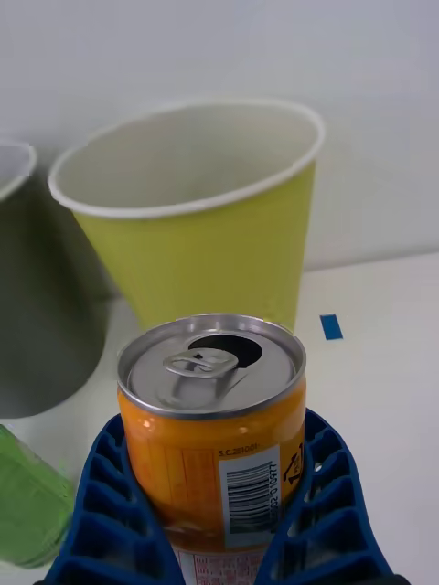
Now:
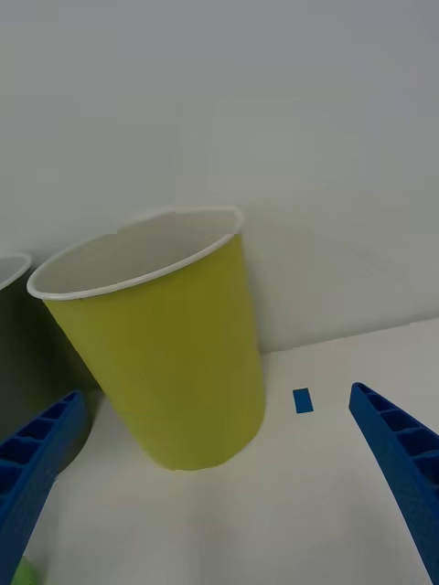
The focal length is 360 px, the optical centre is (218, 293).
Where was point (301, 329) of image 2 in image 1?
[327, 251]
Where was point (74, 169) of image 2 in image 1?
[90, 30]
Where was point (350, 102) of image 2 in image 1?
out of view
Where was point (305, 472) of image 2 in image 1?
[340, 398]
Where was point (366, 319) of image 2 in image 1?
[394, 246]
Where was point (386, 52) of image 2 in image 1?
out of view
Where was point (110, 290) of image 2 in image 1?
[183, 210]
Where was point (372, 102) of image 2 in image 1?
out of view
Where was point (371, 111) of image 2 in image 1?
out of view
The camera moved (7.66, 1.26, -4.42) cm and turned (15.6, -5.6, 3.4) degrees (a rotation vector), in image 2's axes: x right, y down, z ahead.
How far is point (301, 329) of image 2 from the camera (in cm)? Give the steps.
Match in image 1: (327, 251)
Lens distortion: small
Without the rotation = (327, 251) rotated by (-15.6, 5.6, -3.4) degrees = (367, 342)
Parallax in x = 367 - 301 = 66 px
Pixels from centre = 367 - 218 = 149 px
Depth = (focal length * move right - pixels from centre * move ahead) / parallax = (360 * 7.66 - 149 * (-4.42)) / 66 = (2757.6 - (-658.58)) / 66 = 3416.18 / 66 = 51.8 cm
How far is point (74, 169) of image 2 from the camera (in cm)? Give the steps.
Match in image 1: (90, 30)
Lens distortion: small
Without the rotation = (90, 30) rotated by (-15.6, 5.6, -3.4) degrees = (133, 168)
Parallax in x = 133 - 74 = 59 px
Pixels from centre = 133 - 218 = -85 px
Depth = (focal length * move right - pixels from centre * move ahead) / parallax = (360 * 7.66 - (-85) * (-4.42)) / 59 = (2757.6 - 375.7) / 59 = 2381.9 / 59 = 40.4 cm
